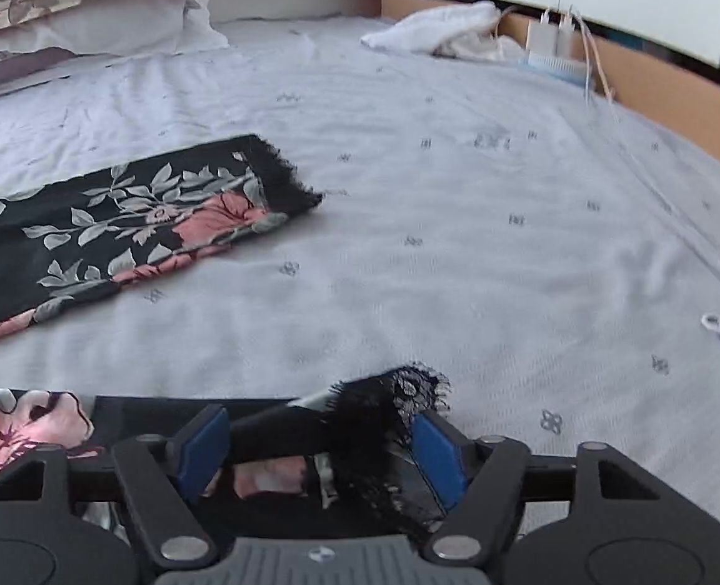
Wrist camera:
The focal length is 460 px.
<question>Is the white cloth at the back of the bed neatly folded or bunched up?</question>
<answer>It is loosely bunched up.</answer>
<question>Which of the charger at column 554, row 39 and the white cloth at column 429, row 29 is at the front, depth-wise? Answer in a sentence.</question>
<answer>Of the charger at column 554, row 39 and the white cloth at column 429, row 29, the shallower in depth is the charger.</answer>
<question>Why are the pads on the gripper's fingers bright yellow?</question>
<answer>They aren't yellow; they're blue.</answer>
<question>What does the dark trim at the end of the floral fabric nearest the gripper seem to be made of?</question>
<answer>Black lace</answer>
<question>What's the range from the camera to the spot at pixel column 300, row 24? Roughly is fine. Answer in a sentence.</question>
<answer>The spot at pixel column 300, row 24 is at a depth of 1242 mm.</answer>
